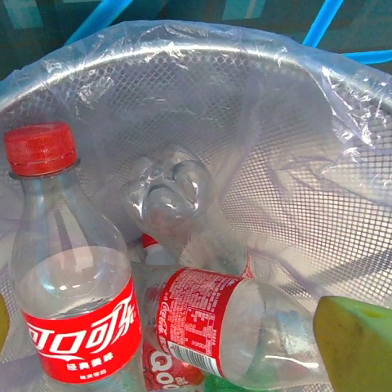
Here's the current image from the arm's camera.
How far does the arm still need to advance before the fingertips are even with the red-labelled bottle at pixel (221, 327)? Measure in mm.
Roughly 59 mm
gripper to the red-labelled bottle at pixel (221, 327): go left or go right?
Right
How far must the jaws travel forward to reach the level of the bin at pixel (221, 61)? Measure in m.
Roughly 0.101 m
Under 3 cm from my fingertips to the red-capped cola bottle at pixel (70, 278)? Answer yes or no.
No
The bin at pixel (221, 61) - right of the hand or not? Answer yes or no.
Yes
